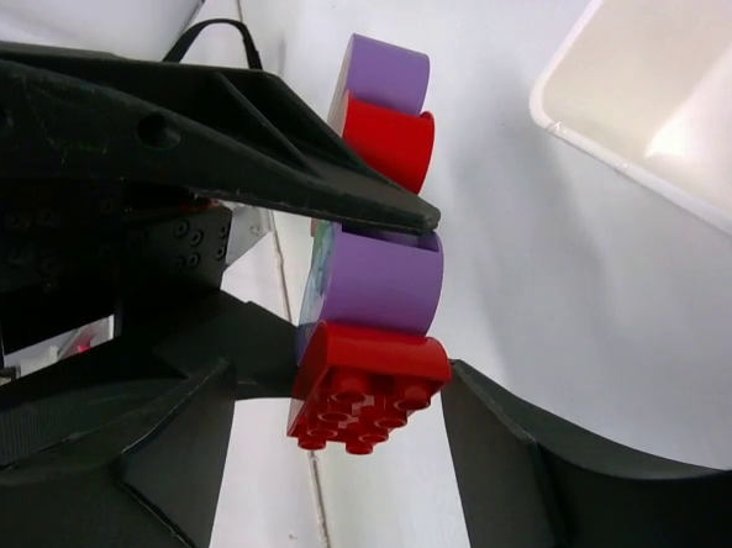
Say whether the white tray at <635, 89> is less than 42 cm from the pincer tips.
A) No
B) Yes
B)
